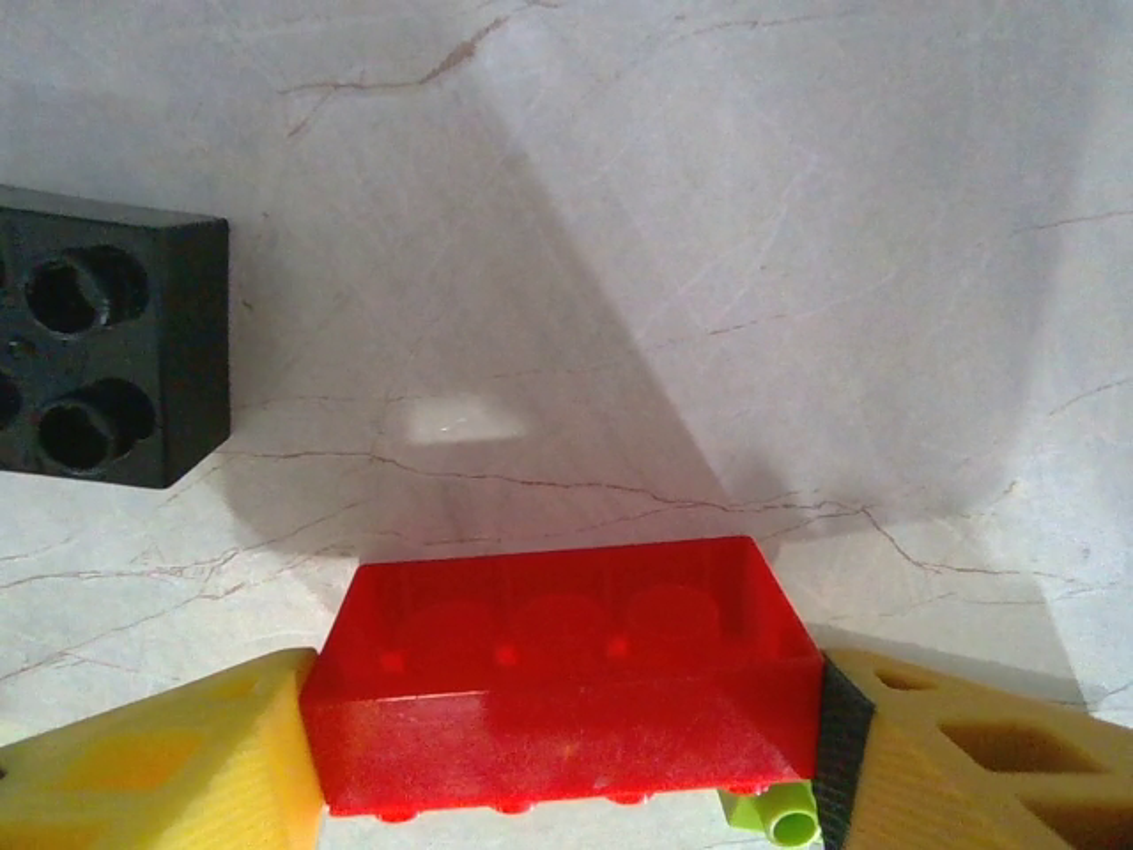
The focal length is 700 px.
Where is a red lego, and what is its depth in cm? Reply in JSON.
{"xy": [624, 673], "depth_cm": 8.5}
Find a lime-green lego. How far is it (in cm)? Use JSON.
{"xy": [781, 813], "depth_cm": 11.3}
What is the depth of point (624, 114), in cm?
9.0
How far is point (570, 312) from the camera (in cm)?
9.9
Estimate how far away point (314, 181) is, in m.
0.09
